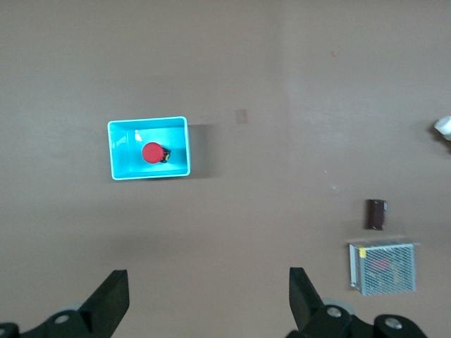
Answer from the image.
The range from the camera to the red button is 19.6 inches.
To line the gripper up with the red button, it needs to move 5.1 inches to the left.
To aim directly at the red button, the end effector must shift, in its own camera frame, up.
